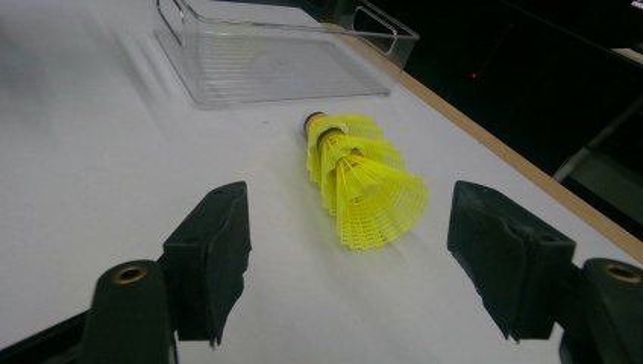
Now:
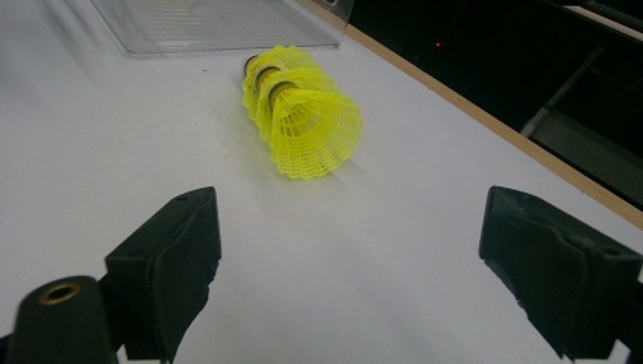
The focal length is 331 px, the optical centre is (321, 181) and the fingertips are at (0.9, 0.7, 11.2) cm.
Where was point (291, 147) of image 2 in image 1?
[352, 214]
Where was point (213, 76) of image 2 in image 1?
[272, 129]
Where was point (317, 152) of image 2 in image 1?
[377, 220]
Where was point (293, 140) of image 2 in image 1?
[353, 206]
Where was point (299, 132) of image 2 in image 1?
[359, 198]
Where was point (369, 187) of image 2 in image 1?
[427, 259]
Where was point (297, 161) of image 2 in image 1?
[357, 229]
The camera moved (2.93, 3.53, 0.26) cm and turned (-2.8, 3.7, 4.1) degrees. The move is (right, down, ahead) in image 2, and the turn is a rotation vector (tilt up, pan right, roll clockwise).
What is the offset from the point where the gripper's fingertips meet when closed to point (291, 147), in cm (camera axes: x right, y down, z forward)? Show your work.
Match in image 1: (352, 214)
Lens distortion: small
Without the rotation = (352, 214) rotated by (2.8, -3.7, -4.1) degrees = (332, 196)
Disparity in y = 196 - 147 = 49 px
Pixels from centre = 196 - 181 = 15 px
Depth = (focal length * move down - pixels from centre * move ahead) / disparity = (331 * 3.53 - 15 * 0.26) / 49 = (1168.43 - 3.9) / 49 = 1164.53 / 49 = 23.8 cm
Right of the camera = (x - centre x) * depth / focal length = (291 - 321) * 23.8 / 331 = -2.2 cm
Down from the camera = (y - centre y) * depth / focal length = (147 - 181) * 23.8 / 331 = -2.4 cm
Offset = (right, down, depth) - fingertips = (-2.2, -2.4, 23.8) - (0.9, 0.7, 11.2) = (-3.1, -3.1, 12.6) cm
Would closing now pinch that exact spot? no
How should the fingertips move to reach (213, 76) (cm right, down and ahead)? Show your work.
Match in image 1: (272, 129)
Lens distortion: small
Without the rotation = (272, 129) rotated by (2.8, -3.7, -4.1) degrees = (245, 116)
Disparity in y = 116 - 76 = 40 px
Pixels from centre = 116 - 181 = -65 px
Depth = (focal length * move down - pixels from centre * move ahead) / disparity = (331 * 3.53 - (-65) * 0.26) / 40 = (1168.43 - (-16.9)) / 40 = 1185.33 / 40 = 29.6 cm
Right of the camera: about -9.7 cm
Down from the camera: about -9.5 cm
Offset = (right, down, depth) - fingertips = (-9.7, -9.5, 29.6) - (0.9, 0.7, 11.2) = (-10.6, -10.2, 18.4) cm
Would closing now pinch that exact spot? no
